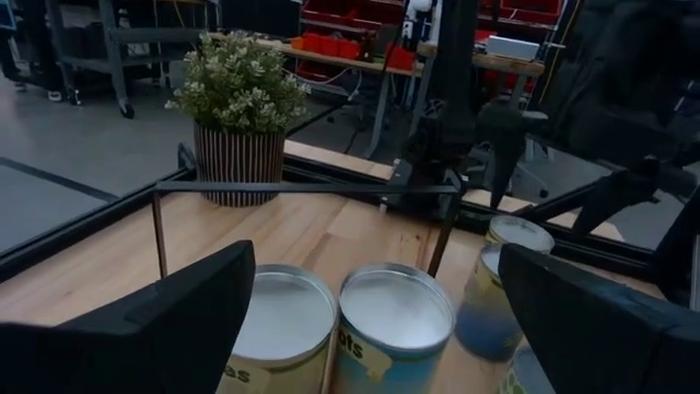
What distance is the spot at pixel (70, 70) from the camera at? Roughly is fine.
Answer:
around 128 inches
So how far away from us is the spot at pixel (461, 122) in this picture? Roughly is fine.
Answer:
around 20 inches
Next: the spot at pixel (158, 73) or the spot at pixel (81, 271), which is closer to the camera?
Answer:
the spot at pixel (81, 271)
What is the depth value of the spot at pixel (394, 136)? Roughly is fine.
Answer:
around 136 inches
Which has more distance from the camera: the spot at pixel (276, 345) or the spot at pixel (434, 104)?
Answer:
the spot at pixel (434, 104)
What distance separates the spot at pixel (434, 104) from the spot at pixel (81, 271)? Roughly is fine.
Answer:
around 19 inches
